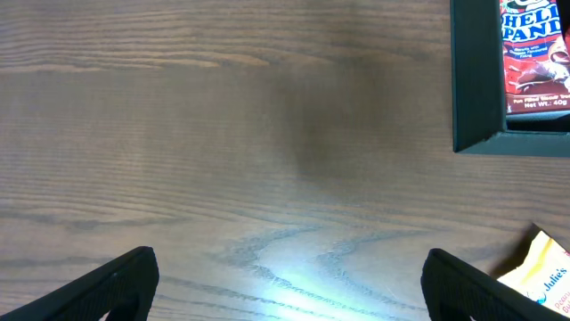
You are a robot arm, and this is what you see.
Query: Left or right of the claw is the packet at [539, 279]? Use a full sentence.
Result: To center on the packet at [539, 279], the arm must translate right.
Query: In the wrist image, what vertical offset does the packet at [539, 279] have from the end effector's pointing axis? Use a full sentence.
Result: In the gripper frame, the vertical correction needed to align with the packet at [539, 279] is 12.9 cm down.
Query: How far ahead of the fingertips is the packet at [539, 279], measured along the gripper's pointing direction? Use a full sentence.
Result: Projected onto the approach axis, the distance from the fingertips to the packet at [539, 279] comes to 10.7 cm.
